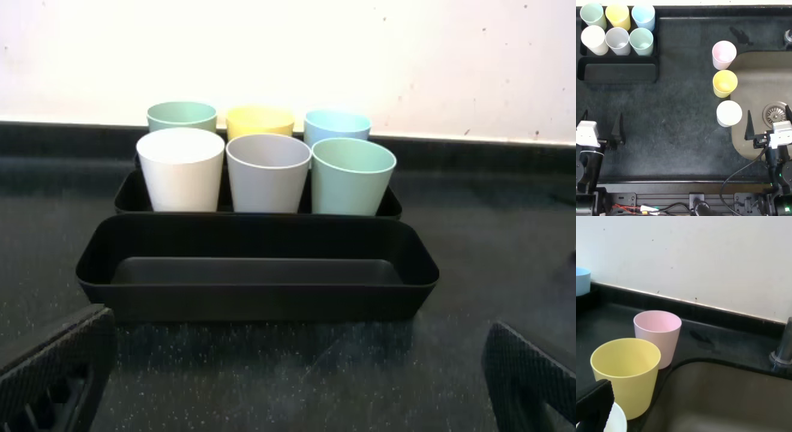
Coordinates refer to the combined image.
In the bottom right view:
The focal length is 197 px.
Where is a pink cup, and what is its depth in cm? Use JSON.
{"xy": [657, 335], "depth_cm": 29.4}
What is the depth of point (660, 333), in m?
0.294
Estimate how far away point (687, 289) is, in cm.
50.7
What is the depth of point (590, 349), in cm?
34.7
